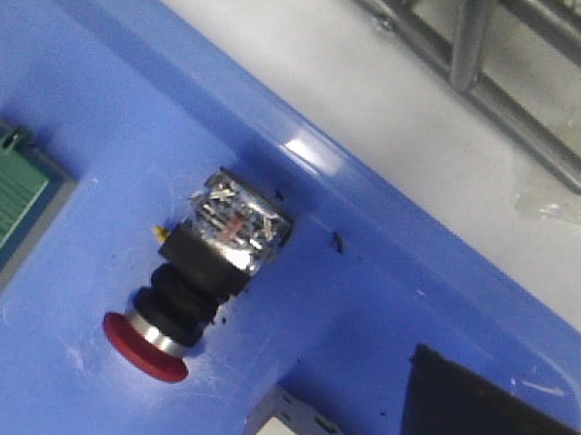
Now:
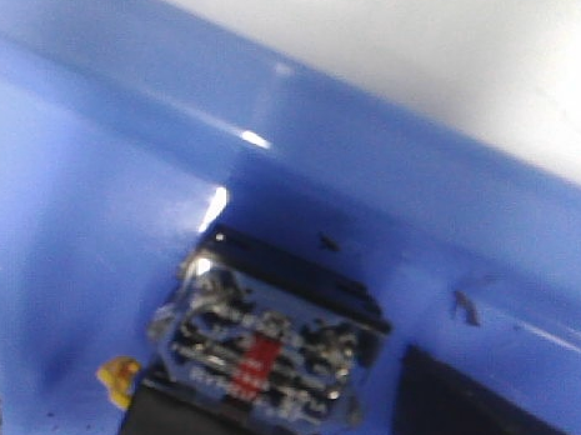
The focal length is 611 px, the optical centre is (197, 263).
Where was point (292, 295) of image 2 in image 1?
[256, 198]
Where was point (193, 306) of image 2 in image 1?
[210, 194]
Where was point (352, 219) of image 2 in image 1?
[293, 183]
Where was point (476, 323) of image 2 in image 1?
[341, 251]
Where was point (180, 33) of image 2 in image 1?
[236, 75]
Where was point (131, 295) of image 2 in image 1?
[175, 201]
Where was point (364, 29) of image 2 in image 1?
[319, 98]
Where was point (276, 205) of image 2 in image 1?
[259, 170]
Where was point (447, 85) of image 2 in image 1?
[351, 133]
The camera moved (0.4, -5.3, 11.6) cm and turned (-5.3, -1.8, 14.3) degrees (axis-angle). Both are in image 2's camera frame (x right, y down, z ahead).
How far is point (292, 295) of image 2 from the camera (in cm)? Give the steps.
In image 1: (256, 198)
Lens distortion: small
With the camera's turn undone = (256, 198) rotated by (5.3, 1.8, -14.3) degrees = (251, 125)
Parallax in y = 125 - 295 = -170 px
Pixels from centre = 125 - 263 = -138 px
Depth = (focal length * move down - pixels from centre * move ahead) / parallax = (611 * (-5.3) - (-138) * 11.6) / (-170) = (-3238.3 - (-1600.8)) / (-170) = -1637.5 / (-170) = 9.6 cm
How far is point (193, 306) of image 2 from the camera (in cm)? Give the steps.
In image 1: (210, 194)
Lens distortion: small
With the camera's turn undone = (210, 194) rotated by (5.3, 1.8, -14.3) degrees = (205, 133)
Parallax in y = 133 - 306 = -173 px
Pixels from centre = 133 - 263 = -130 px
Depth = (focal length * move down - pixels from centre * move ahead) / parallax = (611 * (-5.3) - (-130) * 11.6) / (-173) = (-3238.3 - (-1508)) / (-173) = -1730.3 / (-173) = 10.0 cm
